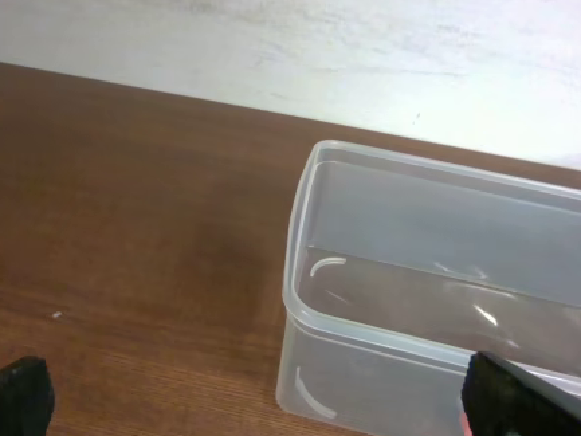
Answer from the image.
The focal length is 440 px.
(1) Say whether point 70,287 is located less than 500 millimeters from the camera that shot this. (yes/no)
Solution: yes
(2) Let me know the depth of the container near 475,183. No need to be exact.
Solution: 343 millimeters
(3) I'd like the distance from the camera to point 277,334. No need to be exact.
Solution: 312 millimeters
